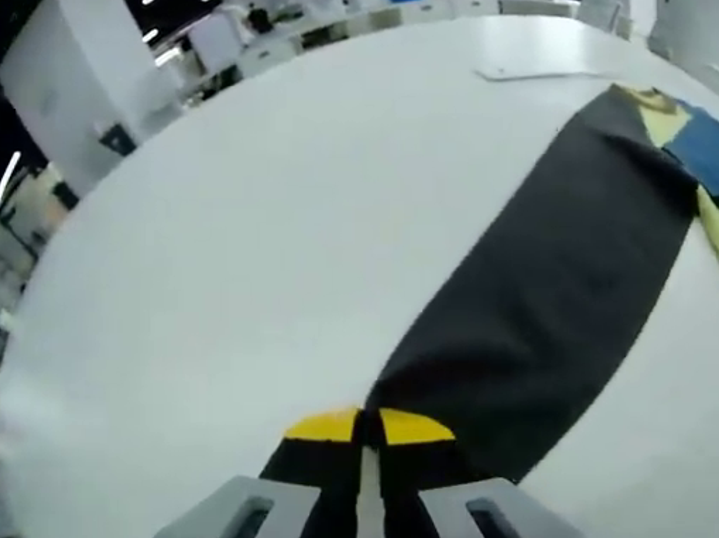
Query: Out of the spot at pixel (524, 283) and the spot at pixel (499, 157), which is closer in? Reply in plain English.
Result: That's the spot at pixel (524, 283).
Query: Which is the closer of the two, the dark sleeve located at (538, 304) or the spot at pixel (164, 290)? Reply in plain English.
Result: The dark sleeve located at (538, 304) is nearer the lens.
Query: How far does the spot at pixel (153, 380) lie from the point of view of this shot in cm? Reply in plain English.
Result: It's roughly 16.8 centimeters from the lens.
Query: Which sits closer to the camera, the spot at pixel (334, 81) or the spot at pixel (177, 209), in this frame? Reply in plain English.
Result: the spot at pixel (177, 209)
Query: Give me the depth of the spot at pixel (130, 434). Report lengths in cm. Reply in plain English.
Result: 14.6 centimeters.
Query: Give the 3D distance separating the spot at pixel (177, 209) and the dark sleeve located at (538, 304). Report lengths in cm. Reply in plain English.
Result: The distance is about 35.9 centimeters.
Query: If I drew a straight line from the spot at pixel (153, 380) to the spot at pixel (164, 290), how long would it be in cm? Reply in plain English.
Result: Roughly 8.3 centimeters in a straight line.
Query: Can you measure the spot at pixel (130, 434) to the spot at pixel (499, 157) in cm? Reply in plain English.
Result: About 33.5 centimeters apart.
